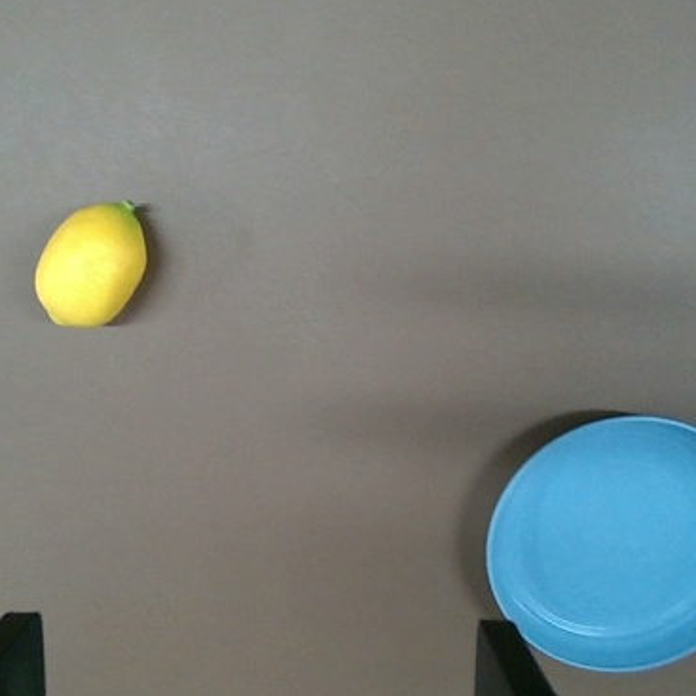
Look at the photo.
> For my lab report, what is the width of the lemon at pixel (93, 260) (cm)?
Approximately 7.0 cm
> Let me know the depth of the lemon at pixel (93, 260). Report lengths in cm.
Approximately 47.1 cm
